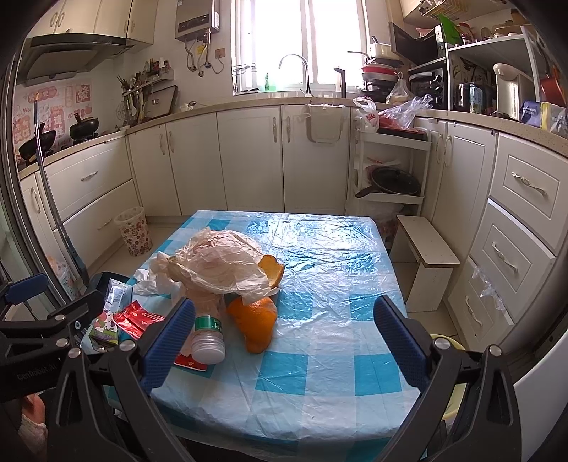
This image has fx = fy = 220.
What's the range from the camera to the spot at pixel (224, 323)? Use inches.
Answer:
Roughly 11.3 in.
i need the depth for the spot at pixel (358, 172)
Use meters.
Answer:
Roughly 1.042 m.
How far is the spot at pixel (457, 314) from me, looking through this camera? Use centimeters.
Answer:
Roughly 59.4 cm.
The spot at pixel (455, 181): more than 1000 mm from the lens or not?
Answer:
Nope.
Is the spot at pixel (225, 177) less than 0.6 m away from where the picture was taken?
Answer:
Nope.
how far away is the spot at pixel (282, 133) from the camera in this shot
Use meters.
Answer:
Roughly 1.084 m.
